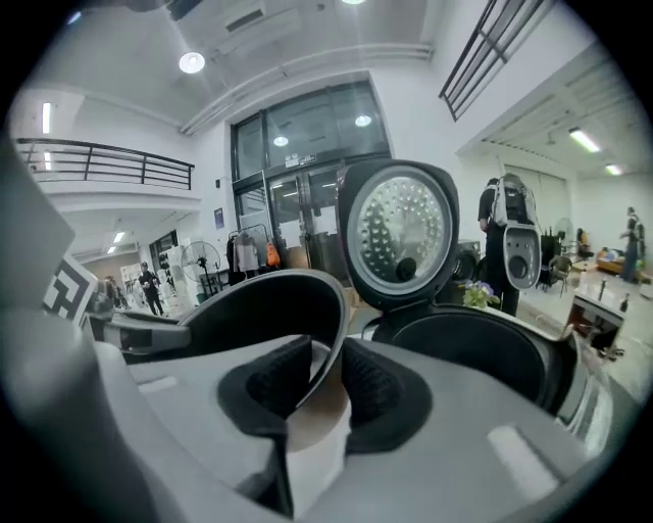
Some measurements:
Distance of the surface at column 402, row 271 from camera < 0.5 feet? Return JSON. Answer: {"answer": false}
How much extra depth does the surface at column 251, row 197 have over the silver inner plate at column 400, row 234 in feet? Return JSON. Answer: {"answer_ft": 9.6}
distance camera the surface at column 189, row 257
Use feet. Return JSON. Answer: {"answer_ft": 9.7}
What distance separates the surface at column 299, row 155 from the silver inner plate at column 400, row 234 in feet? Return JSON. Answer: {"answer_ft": 11.1}
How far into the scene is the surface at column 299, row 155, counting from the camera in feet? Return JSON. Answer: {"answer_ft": 9.1}
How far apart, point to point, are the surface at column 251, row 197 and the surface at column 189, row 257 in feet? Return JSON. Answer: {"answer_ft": 6.9}
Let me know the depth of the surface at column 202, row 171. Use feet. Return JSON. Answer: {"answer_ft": 9.3}
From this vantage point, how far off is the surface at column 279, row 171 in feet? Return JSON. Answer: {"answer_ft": 9.2}
